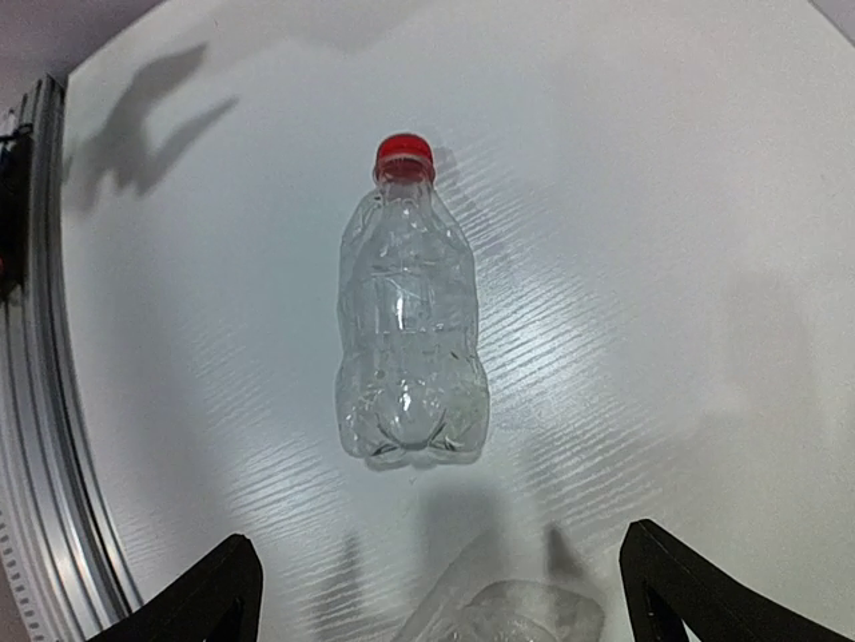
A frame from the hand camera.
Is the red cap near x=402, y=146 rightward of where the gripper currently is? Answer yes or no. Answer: No
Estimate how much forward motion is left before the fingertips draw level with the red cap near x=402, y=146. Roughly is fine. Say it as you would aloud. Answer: One hundred ninety-one millimetres
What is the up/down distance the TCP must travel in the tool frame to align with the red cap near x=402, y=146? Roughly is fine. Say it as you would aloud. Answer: Sixty-seven millimetres up
